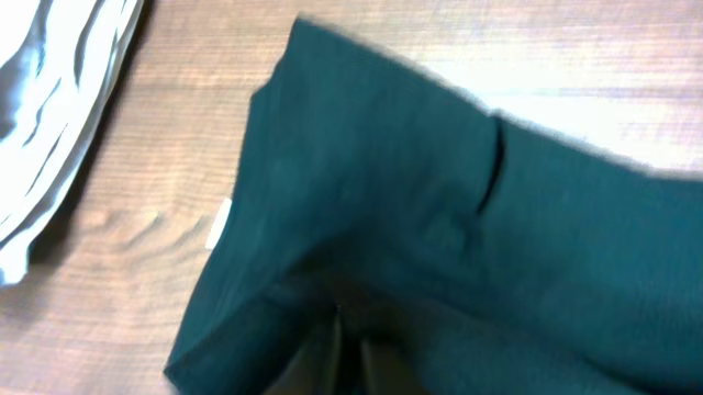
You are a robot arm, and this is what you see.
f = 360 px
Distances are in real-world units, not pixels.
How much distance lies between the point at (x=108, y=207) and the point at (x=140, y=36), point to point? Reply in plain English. Around 122 mm, point to point.
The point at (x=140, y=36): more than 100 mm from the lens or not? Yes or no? Yes
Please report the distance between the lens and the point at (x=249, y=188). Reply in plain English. Its depth is about 224 mm.
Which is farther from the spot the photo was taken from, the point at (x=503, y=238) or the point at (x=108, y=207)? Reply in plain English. I think the point at (x=108, y=207).
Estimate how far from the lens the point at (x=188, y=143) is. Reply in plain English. 235 mm, roughly.
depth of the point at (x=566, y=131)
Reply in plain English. Its depth is about 208 mm.
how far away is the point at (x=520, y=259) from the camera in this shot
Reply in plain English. Roughly 199 mm.
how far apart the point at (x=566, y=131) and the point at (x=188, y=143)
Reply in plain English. It comes to 236 mm.
